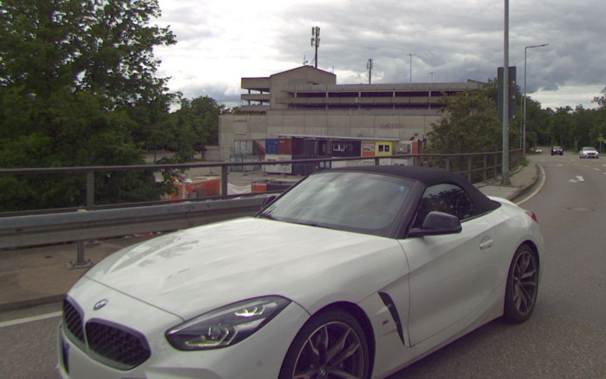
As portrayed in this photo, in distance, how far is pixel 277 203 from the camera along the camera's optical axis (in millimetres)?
4410

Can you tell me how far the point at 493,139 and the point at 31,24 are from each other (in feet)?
94.3

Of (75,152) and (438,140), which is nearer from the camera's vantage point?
(75,152)

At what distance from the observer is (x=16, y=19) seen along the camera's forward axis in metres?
17.1

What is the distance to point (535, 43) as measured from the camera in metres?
51.3

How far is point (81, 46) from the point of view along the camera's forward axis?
17244mm

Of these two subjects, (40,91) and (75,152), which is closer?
(75,152)

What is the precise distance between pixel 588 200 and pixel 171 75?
1575 centimetres

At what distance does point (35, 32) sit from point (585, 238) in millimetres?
16161

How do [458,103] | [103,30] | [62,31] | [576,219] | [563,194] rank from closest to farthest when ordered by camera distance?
[576,219], [563,194], [62,31], [103,30], [458,103]

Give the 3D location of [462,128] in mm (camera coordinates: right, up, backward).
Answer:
(10782, 3974, -34994)

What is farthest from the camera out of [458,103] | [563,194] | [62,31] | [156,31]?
[458,103]

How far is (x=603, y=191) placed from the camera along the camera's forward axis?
16.3m

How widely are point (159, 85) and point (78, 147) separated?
14.5ft

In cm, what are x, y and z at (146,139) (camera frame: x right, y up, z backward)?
(-563, 174, -1886)

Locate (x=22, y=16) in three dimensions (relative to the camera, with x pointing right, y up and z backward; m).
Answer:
(-8.59, 5.14, -15.89)

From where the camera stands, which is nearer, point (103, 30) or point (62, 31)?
point (62, 31)

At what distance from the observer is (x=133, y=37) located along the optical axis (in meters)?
19.8

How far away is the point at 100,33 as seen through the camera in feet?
66.6

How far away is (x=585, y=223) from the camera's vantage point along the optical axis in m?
9.66

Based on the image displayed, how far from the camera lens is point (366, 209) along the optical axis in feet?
16.9

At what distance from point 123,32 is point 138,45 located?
2.36ft

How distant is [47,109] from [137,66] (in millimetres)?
4900
